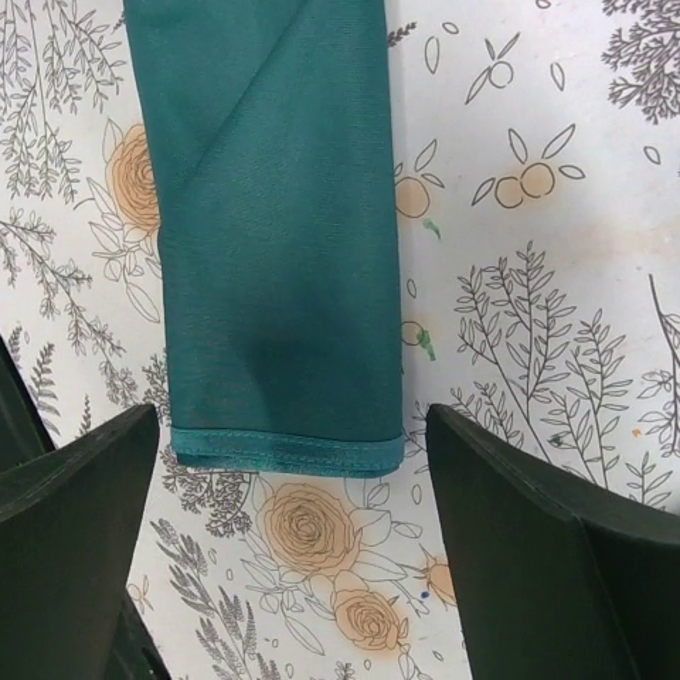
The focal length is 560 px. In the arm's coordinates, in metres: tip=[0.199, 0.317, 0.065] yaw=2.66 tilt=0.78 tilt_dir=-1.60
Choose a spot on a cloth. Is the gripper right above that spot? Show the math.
Cloth: pixel (264, 95)
Spot straight below the gripper: (328, 390)
Offset right in the picture ≈ -0.021 m
Offset up in the picture ≈ 0.090 m
Picture right, in the arm's axes = (cos(yaw), sin(yaw)) = (cos(2.66), sin(2.66)) = (-0.886, 0.463)
Picture up, in the arm's axes = (-sin(yaw), cos(yaw)) = (-0.463, -0.886)
Move = offset right · picture right + offset up · picture up = -0.021 · (-0.886, 0.463) + 0.090 · (-0.463, -0.886) = (-0.023, -0.089) m
New position = tip + move = (0.199, 0.317) + (-0.023, -0.089) = (0.176, 0.228) m
Length of the move = √((-0.023)² + (-0.089)²) = 0.092 m
Lined up (within 0.02 m)? 0.092 ≥ 0.02, so no
